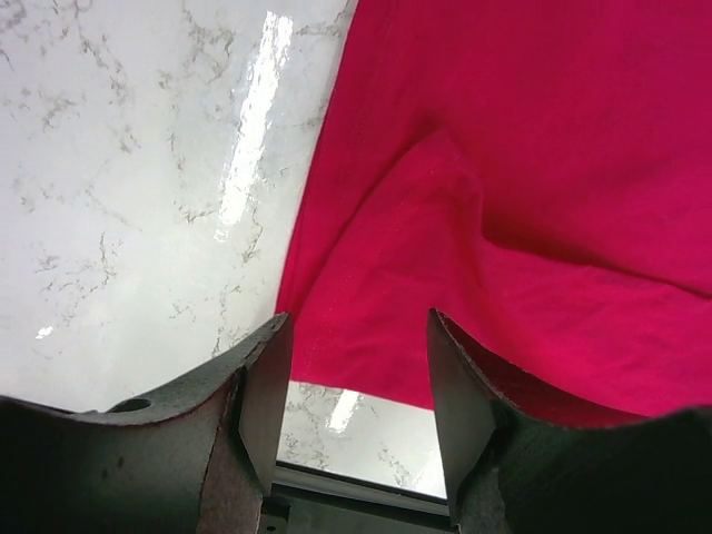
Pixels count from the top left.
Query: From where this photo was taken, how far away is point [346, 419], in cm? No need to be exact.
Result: Around 27 cm.
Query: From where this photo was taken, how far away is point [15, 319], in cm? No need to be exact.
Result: Around 23 cm.
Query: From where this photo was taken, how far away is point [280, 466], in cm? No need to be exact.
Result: Around 29 cm.
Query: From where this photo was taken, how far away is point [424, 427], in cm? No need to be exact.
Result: Around 27 cm.
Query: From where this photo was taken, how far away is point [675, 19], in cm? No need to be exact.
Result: Around 16 cm.
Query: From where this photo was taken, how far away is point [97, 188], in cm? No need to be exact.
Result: Around 19 cm.
